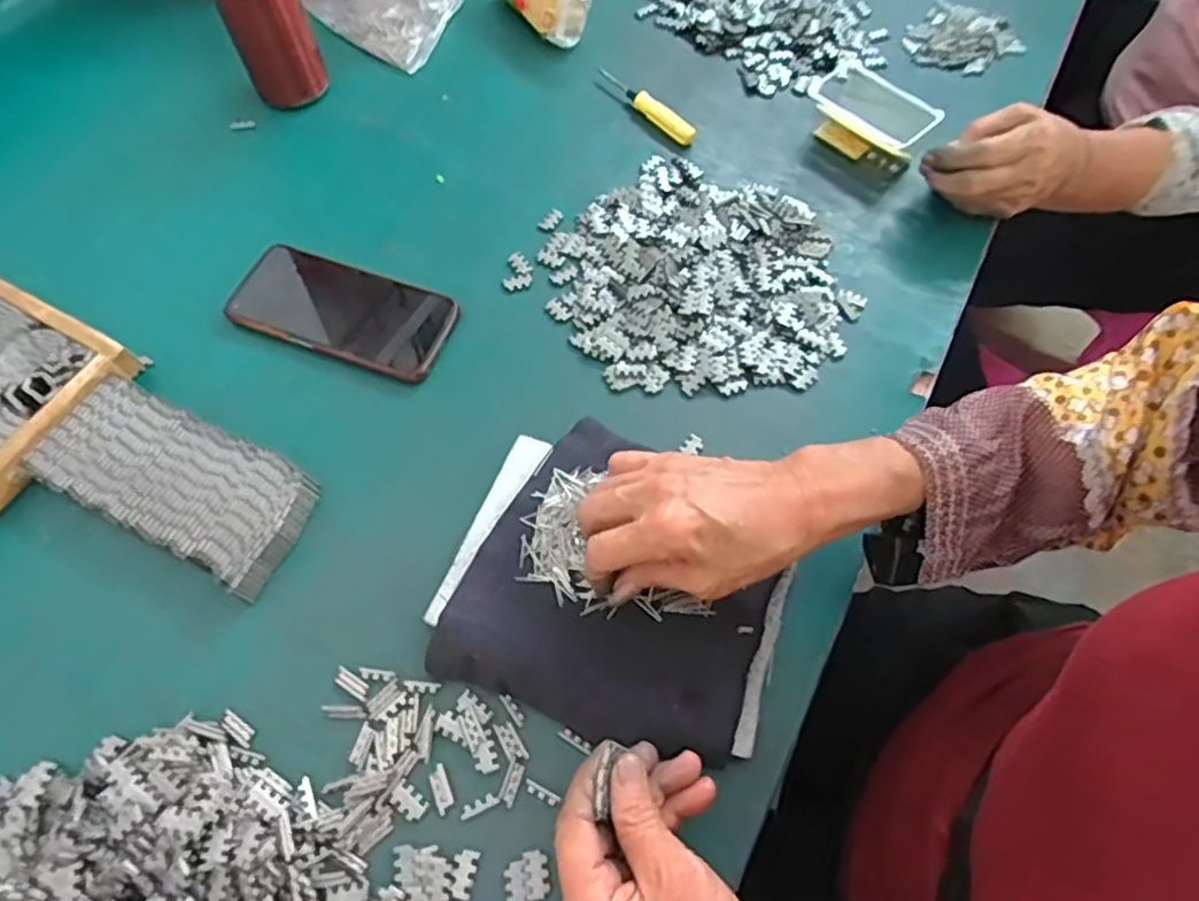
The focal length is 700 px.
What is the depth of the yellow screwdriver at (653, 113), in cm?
63.1
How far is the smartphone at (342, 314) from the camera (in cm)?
52.5
